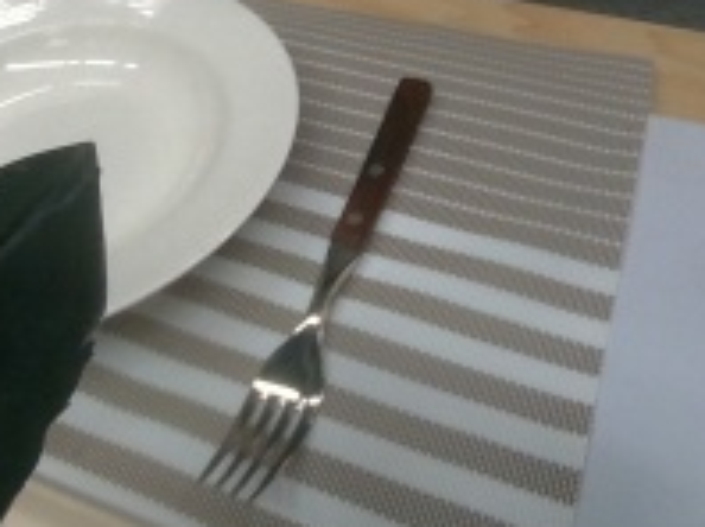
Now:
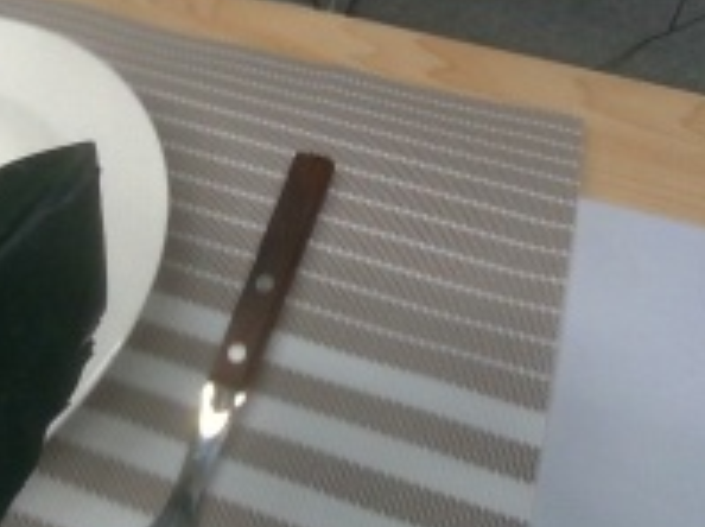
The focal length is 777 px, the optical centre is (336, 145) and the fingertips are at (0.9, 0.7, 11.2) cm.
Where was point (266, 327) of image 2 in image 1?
[376, 206]
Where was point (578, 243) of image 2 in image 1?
[648, 148]
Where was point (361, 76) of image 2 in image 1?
[453, 31]
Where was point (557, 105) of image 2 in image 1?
[630, 51]
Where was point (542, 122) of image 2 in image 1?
[617, 63]
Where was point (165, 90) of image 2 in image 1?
[288, 41]
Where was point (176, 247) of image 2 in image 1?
[299, 149]
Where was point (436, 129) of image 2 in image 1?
[520, 67]
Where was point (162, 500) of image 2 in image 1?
[294, 324]
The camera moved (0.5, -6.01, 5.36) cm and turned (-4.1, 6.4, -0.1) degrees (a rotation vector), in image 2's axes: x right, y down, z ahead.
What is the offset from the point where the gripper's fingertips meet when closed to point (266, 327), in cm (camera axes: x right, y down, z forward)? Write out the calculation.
Same point in image 1: (376, 206)
Lens distortion: small
Corrected for the turn = (376, 206) rotated by (4.1, -6.4, 0.1) degrees = (289, 150)
Parallax in y = 150 − 327 = -177 px
Pixels from centre = 150 − 145 = 5 px
Depth = (focal length × move down − pixels from centre × move ahead) ÷ parallax = (777 × (-6.01) − 5 × 5.36) ÷ (-177) = (-4669.77 − 26.8) ÷ (-177) = -4696.57 ÷ (-177) = 26.5 cm
Right of the camera = (x − centre x) × depth ÷ focal length = (266 − 336) × 26.5 ÷ 777 = -2.4 cm
Down from the camera = (y − centre y) × depth ÷ focal length = (327 − 145) × 26.5 ÷ 777 = 6.2 cm
From the fingertips = (right, down, depth) − fingertips = (-2.4, 6.2, 26.5) − (0.9, 0.7, 11.2) = (-3.3, 5.5, 15.3) cm
Between the fingers? no
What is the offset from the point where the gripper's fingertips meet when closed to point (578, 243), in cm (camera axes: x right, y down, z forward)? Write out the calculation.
Same point in image 1: (648, 148)
Lens distortion: small
Corrected for the turn = (648, 148) rotated by (4.1, -6.4, 0.1) degrees = (552, 94)
Parallax in y = 94 − 243 = -149 px
Pixels from centre = 94 − 145 = -51 px
Depth = (focal length × move down − pixels from centre × move ahead) ÷ parallax = (777 × (-6.01) − (-51) × 5.36) ÷ (-149) = (-4669.77 − (-273.36)) ÷ (-149) = -4396.41 ÷ (-149) = 29.5 cm
Right of the camera = (x − centre x) × depth ÷ focal length = (578 − 336) × 29.5 ÷ 777 = 9.2 cm
Down from the camera = (y − centre y) × depth ÷ focal length = (243 − 145) × 29.5 ÷ 777 = 3.7 cm
From the fingertips = (right, down, depth) − fingertips = (9.2, 3.7, 29.5) − (0.9, 0.7, 11.2) = (8.3, 3.0, 18.3) cm
Between the fingers? no
